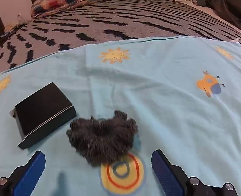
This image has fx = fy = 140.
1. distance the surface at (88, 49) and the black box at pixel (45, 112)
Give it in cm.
Roughly 19.4 cm in a straight line.
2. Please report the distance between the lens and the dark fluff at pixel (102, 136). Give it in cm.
12.1 cm from the camera.
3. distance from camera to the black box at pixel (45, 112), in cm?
Its depth is about 15.4 cm.
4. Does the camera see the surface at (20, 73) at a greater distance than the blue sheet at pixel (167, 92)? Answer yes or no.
Yes
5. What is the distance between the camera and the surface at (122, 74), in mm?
213 mm, roughly.
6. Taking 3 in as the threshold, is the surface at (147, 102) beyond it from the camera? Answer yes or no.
Yes
